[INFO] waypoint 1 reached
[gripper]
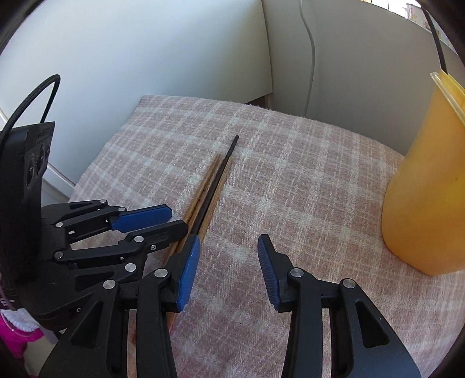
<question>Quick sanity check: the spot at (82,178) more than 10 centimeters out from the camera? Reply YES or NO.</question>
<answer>YES.</answer>
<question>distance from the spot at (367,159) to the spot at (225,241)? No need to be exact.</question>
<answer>18 centimeters.</answer>
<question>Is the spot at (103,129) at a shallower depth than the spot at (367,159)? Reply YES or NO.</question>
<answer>NO.</answer>
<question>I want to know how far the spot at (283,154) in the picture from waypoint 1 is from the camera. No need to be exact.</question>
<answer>18 centimeters.</answer>
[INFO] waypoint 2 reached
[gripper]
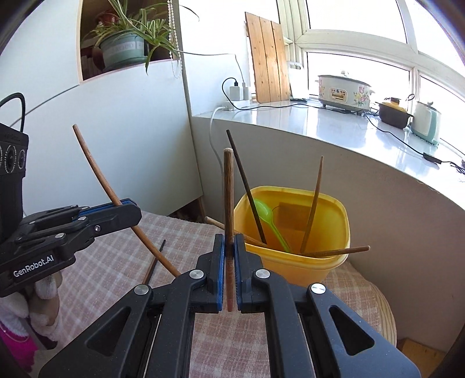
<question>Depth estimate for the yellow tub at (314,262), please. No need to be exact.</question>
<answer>14 centimeters.</answer>
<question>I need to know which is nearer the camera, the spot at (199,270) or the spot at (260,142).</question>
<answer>The spot at (199,270).</answer>
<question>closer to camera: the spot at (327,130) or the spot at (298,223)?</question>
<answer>The spot at (298,223).</answer>
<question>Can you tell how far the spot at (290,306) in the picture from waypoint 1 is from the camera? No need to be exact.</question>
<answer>6 centimeters.</answer>
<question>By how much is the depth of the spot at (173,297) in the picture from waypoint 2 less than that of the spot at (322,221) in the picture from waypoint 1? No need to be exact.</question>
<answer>8 centimeters.</answer>
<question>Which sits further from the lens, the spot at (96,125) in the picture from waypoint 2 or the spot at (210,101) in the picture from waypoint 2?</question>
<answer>The spot at (210,101) in the picture from waypoint 2.</answer>
